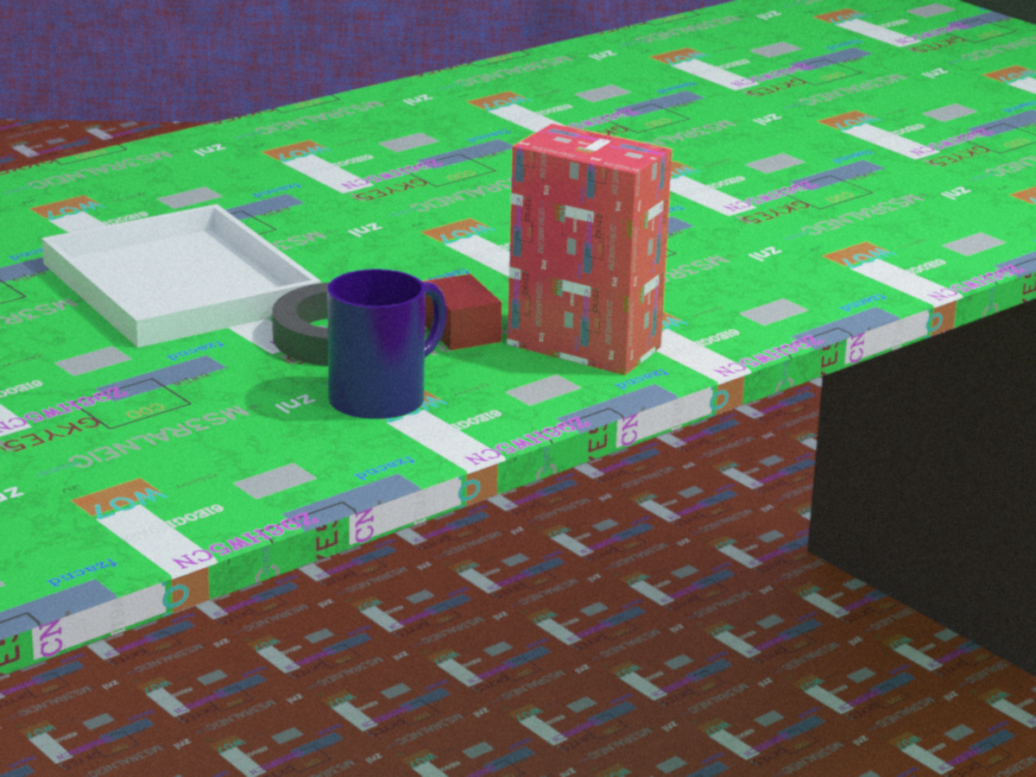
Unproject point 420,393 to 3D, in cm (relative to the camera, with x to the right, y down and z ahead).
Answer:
(-7.4, 0.4, 187.2)

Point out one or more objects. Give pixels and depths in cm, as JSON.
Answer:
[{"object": "block", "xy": [467, 312], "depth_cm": 196.2}, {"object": "tray", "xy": [174, 273], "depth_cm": 208.8}]

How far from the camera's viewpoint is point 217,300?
78.29 inches

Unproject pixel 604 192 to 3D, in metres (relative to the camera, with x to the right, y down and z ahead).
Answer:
(0.066, -0.148, 1.883)

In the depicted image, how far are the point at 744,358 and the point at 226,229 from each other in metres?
0.485

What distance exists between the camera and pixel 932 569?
3.148 metres

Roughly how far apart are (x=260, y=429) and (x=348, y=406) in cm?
6.9

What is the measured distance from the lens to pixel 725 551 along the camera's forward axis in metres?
3.321

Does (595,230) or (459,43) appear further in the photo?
(459,43)

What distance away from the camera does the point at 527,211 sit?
6.314 feet

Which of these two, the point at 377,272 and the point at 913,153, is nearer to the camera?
the point at 377,272

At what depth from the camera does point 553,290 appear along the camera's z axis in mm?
1940

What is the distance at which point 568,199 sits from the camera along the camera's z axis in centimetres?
190.2

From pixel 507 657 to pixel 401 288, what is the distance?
4.119 feet

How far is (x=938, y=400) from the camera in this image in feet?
10.045

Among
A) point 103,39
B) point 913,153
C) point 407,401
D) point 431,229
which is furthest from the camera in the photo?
point 103,39

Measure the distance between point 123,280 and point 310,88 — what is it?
2731 mm

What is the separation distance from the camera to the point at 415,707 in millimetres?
2960
